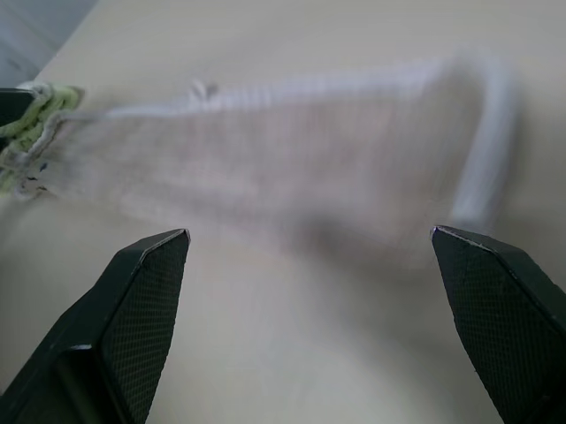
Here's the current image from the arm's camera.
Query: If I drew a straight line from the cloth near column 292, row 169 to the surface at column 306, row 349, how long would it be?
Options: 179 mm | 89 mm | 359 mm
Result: 89 mm
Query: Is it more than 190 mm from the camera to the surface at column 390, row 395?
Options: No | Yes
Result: No
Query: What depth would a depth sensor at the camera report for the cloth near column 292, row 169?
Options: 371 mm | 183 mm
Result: 183 mm
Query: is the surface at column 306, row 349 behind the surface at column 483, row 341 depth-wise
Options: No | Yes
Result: Yes
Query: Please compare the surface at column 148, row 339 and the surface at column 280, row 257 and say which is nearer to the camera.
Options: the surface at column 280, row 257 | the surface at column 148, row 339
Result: the surface at column 148, row 339
